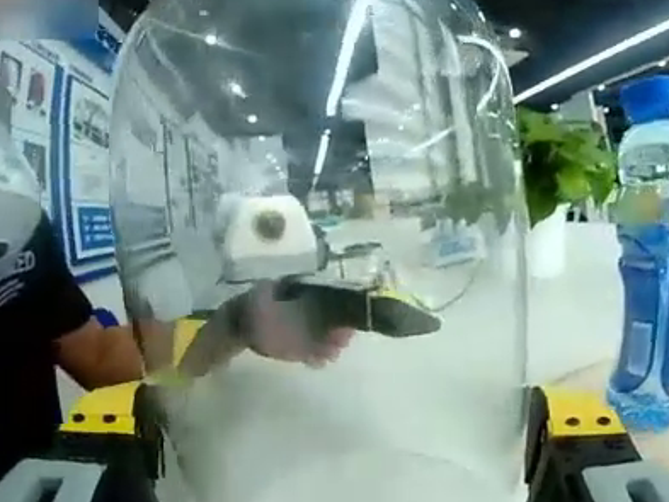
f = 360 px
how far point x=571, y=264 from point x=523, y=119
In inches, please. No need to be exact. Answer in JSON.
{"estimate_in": 13}
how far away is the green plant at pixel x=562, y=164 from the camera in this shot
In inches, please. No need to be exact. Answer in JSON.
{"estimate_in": 19}
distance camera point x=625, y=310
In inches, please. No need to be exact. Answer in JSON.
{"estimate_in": 6}
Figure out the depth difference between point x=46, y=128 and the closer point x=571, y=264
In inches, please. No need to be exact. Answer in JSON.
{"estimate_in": 26}
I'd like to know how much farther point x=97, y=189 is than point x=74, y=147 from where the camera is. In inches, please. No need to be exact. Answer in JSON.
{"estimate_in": 11}
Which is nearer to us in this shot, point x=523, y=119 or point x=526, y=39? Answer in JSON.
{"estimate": "point x=523, y=119"}
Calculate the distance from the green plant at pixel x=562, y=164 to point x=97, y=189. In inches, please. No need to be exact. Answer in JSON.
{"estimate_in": 92}
